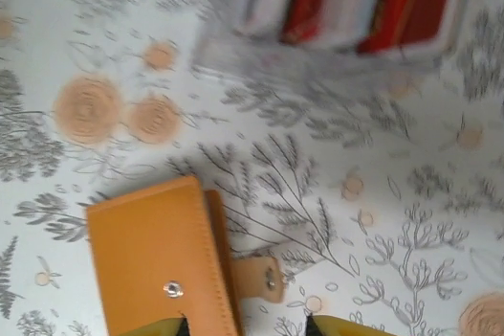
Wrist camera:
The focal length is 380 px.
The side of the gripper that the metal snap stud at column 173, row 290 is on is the left.
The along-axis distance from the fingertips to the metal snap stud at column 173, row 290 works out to 0.075 metres.
